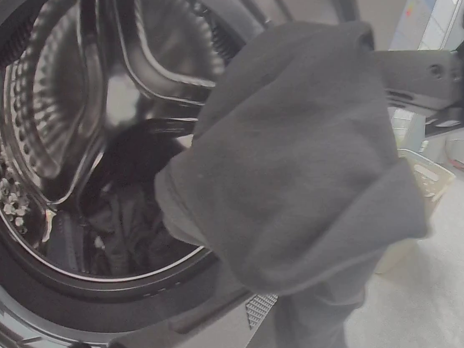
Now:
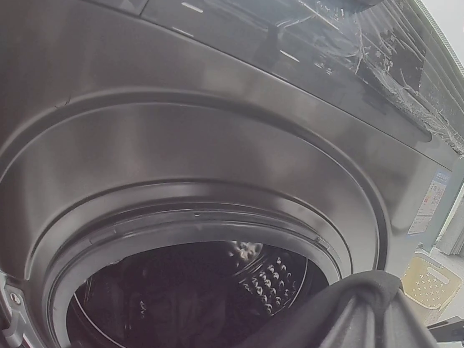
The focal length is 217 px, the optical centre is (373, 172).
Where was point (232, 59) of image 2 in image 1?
out of view
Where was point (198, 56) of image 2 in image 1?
out of view
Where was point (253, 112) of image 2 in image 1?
out of view
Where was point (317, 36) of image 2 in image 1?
out of view
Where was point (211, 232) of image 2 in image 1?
moved
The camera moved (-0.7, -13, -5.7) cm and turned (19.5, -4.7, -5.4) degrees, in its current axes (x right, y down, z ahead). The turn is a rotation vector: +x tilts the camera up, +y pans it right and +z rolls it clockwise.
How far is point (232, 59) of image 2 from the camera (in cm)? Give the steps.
Match in image 1: out of view, so can't triangulate
Depth by eye ≈ 8.8 cm
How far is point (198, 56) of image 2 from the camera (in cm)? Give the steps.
Match in image 1: out of view, so can't triangulate
Depth by eye ≈ 7.6 cm
